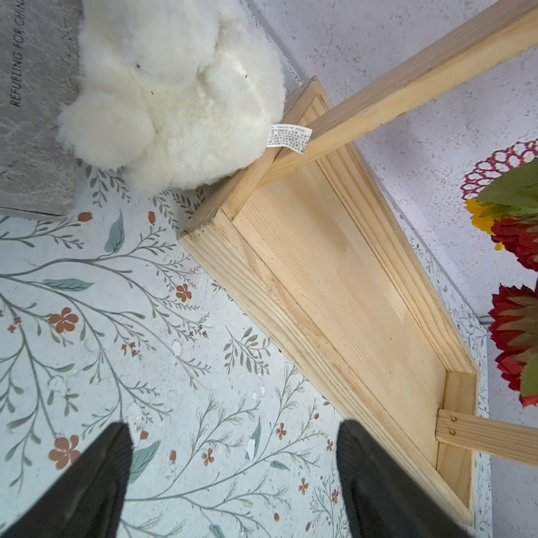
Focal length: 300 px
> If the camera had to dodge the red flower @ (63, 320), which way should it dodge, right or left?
Right
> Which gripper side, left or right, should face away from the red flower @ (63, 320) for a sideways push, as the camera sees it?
Right
